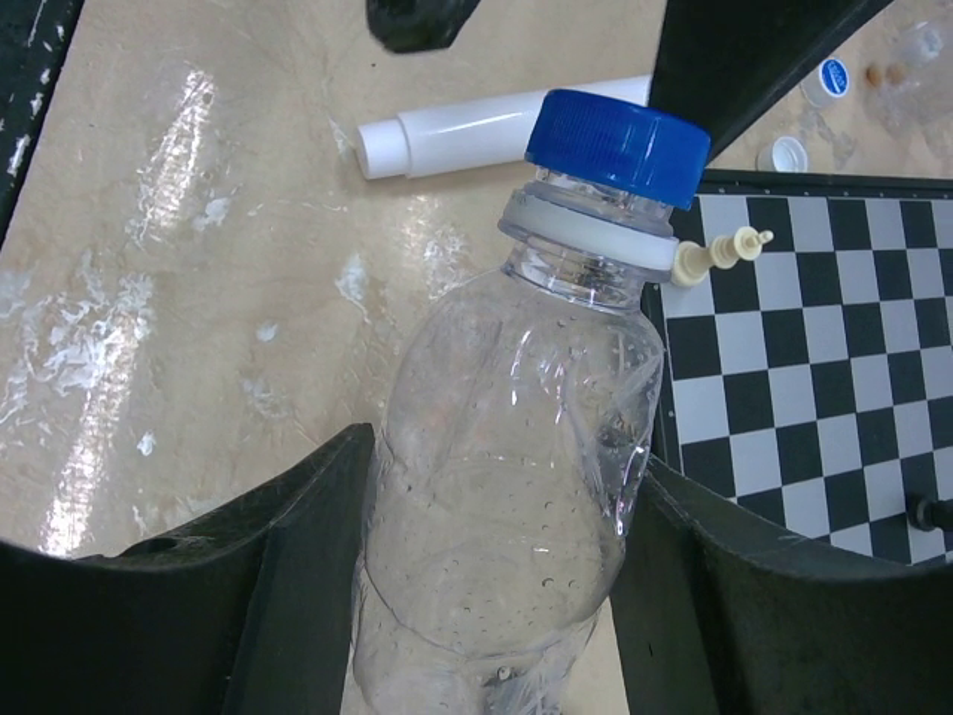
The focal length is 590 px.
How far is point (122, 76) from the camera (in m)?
0.257
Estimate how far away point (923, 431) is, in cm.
40.1
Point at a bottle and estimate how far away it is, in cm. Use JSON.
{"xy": [514, 440], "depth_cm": 9.6}
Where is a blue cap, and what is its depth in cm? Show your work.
Position in the image: (636, 149)
Edges: (538, 120), (702, 169)
Size in pixels = √((702 − 538)² + (169 − 120)²) = 171 px
Physical size ≈ 2.8 cm
Distance from the camera = focal length × physical size / size in pixels = 590 × 2.8 / 171 = 9.7 cm
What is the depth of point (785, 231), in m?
0.365
